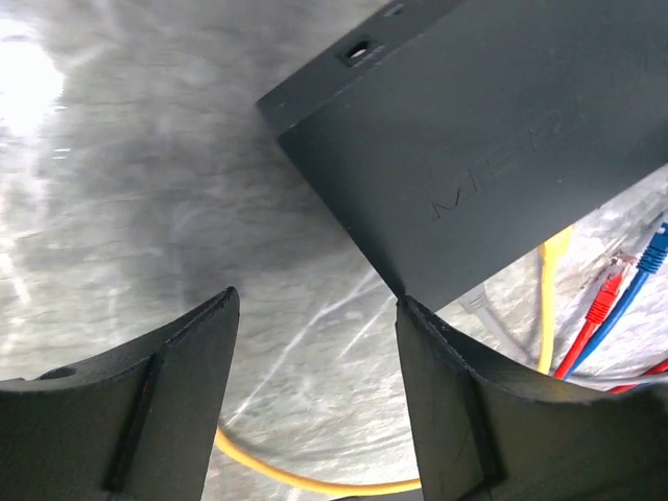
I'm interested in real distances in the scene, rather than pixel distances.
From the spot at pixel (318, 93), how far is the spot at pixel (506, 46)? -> 4.9 centimetres.
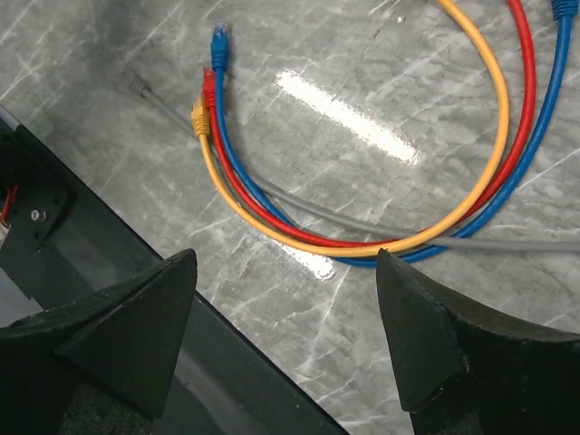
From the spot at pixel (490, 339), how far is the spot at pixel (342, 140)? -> 21.1 centimetres.
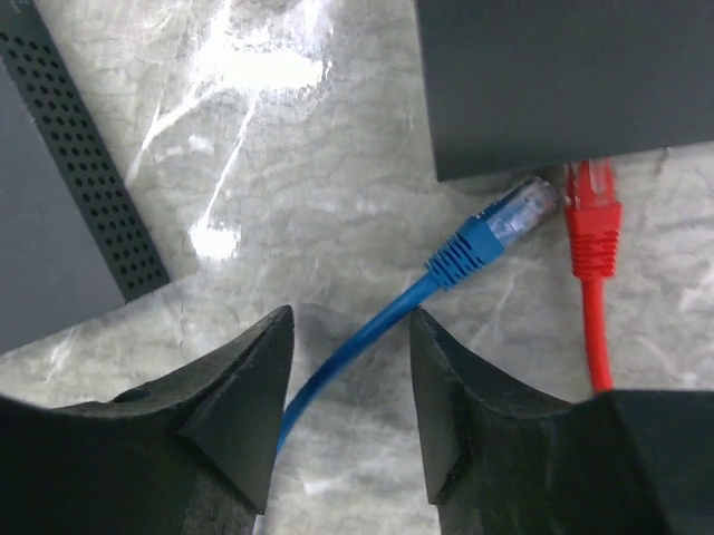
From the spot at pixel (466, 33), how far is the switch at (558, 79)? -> 2.6 centimetres.
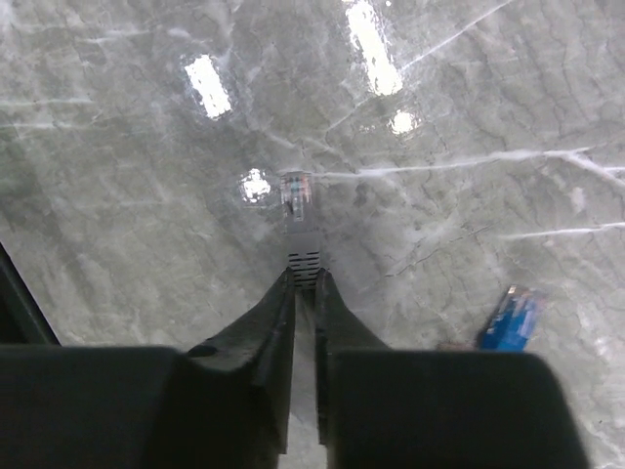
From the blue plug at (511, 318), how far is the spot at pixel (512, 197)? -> 4.6 centimetres.
